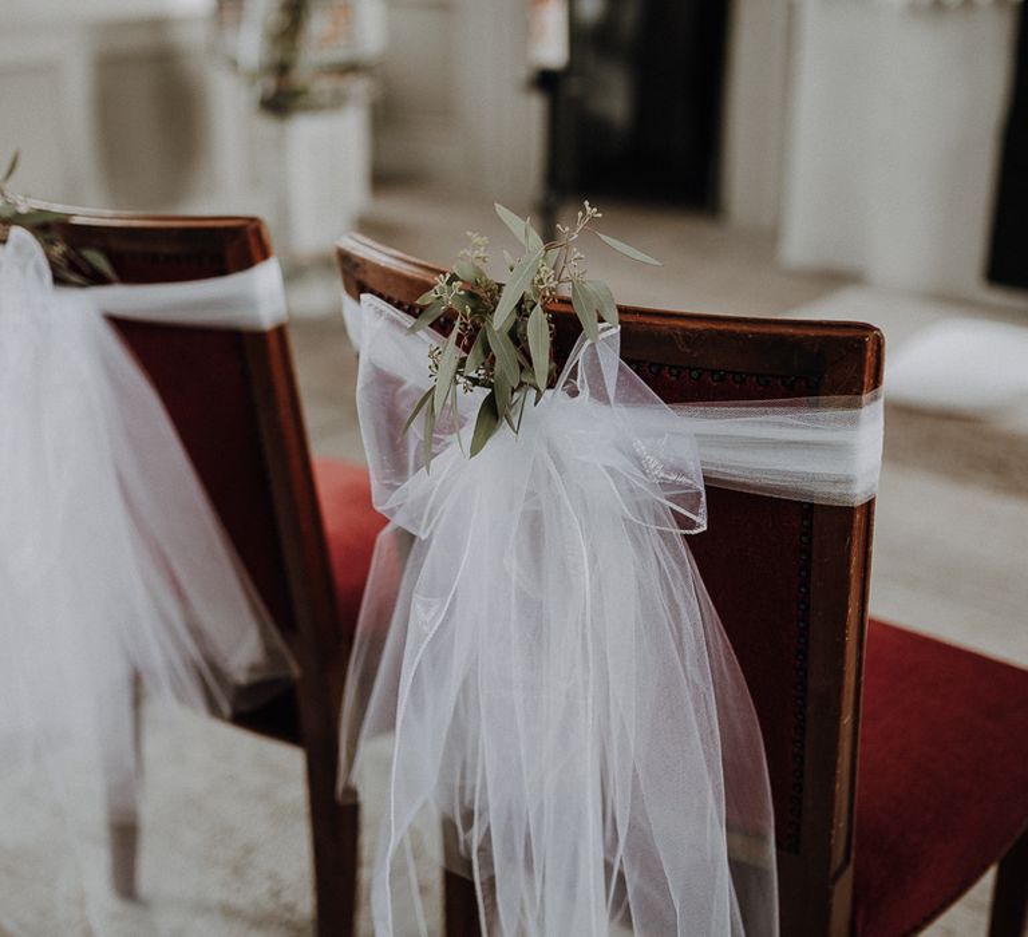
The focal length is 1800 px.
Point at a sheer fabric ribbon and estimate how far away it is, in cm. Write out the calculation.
Location: (773, 441)
Opposite edges: (351, 340), (877, 465)
Apparent size = √((877 − 351)² + (465 − 340)²) = 541 px
Real size ≈ 43.1 cm
Depth = focal length × real size / apparent size = 1800 × 43.1 / 541 = 143.4 cm
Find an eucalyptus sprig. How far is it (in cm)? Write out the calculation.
Location: (507, 323)
Opposite edges: (424, 462), (596, 210)
Apparent size = √((596 − 424)² + (462 − 210)²) = 305 px
Real size ≈ 24.8 cm
Depth = focal length × real size / apparent size = 1800 × 24.8 / 305 = 146.4 cm
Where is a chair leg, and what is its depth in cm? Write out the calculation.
Location: (122, 782)
Opposite edges: (122, 897), (127, 677)
Apparent size = √((127 − 122)² + (897 − 677)²) = 220 px
Real size ≈ 25.1 cm
Depth = focal length × real size / apparent size = 1800 × 25.1 / 220 = 205.4 cm
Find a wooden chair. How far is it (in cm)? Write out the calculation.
Location: (263, 495)
Opposite edges: (177, 222), (348, 929)
Apparent size = √((348 − 177)² + (929 − 222)²) = 727 px
Real size ≈ 75.9 cm
Depth = focal length × real size / apparent size = 1800 × 75.9 / 727 = 187.9 cm
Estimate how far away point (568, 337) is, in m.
1.480
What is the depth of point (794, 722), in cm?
154.4
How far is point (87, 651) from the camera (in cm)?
194.8
